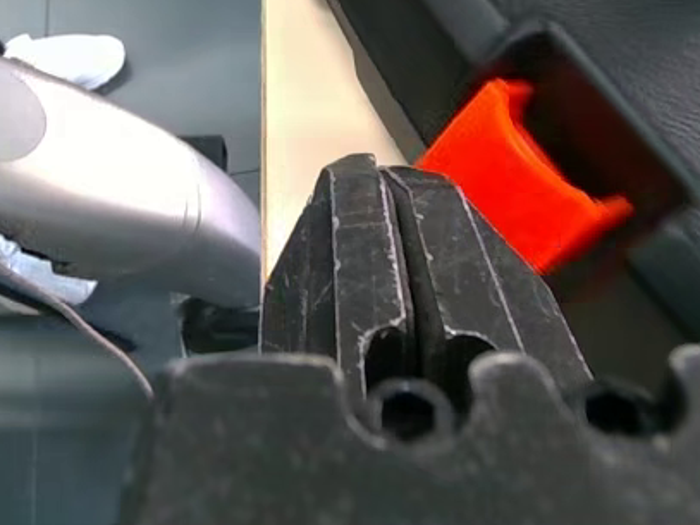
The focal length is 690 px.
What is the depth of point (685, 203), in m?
0.103
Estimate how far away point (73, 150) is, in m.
0.352
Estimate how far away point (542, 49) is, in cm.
11.7
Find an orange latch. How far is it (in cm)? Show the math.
Pixel: (484, 152)
Edges: (459, 113), (595, 239)
Span in pixels = √((595 - 459)² + (239 - 113)²) = 185 px
True span ≈ 3.1 cm
Depth = focal length × true span / span in pixels = 690 × 3.1 / 185 = 11.6 cm
